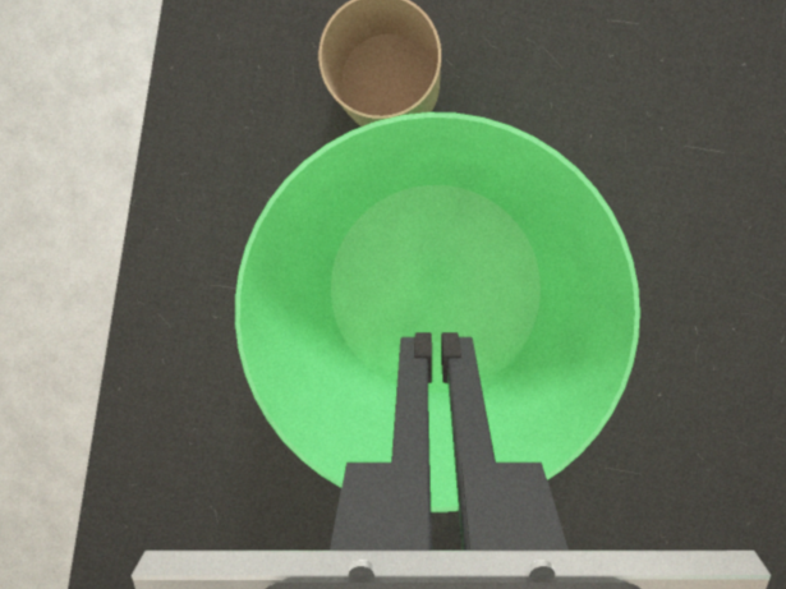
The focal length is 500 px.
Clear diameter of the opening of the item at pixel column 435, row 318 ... 23.8 cm
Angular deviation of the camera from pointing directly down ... 10 degrees
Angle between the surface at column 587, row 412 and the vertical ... 6 degrees
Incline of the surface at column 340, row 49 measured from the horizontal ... 90 degrees
